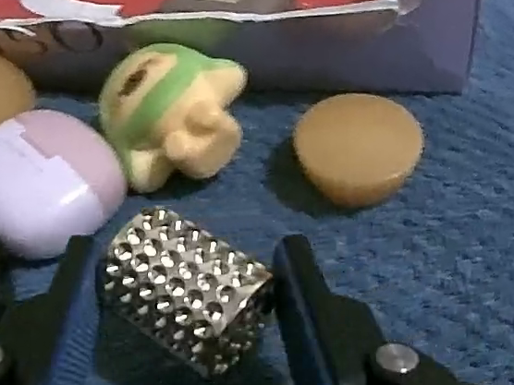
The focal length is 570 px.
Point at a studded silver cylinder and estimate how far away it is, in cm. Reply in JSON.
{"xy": [196, 294], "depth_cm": 10.2}
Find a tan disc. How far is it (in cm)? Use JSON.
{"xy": [356, 144], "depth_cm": 15.7}
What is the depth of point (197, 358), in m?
0.102
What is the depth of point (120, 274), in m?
0.108
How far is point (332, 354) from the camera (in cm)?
7.7
